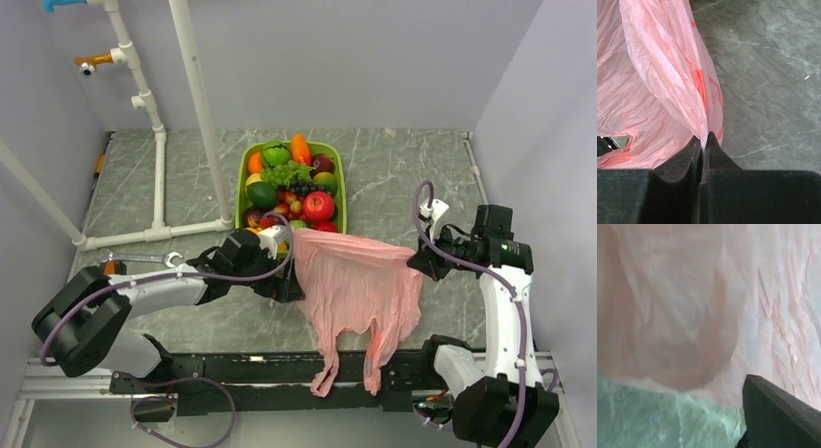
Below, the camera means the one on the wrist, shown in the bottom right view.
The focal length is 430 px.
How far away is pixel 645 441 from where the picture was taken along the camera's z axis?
21.9 cm

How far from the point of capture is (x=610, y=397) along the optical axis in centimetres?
20.1

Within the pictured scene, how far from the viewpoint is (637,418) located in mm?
214

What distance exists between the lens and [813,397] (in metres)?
0.23

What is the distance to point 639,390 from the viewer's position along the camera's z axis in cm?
21.3

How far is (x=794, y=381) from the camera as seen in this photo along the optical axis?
0.21 metres

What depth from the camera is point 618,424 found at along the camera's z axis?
206mm

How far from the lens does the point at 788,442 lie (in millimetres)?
107

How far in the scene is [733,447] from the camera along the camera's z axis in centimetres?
26.9
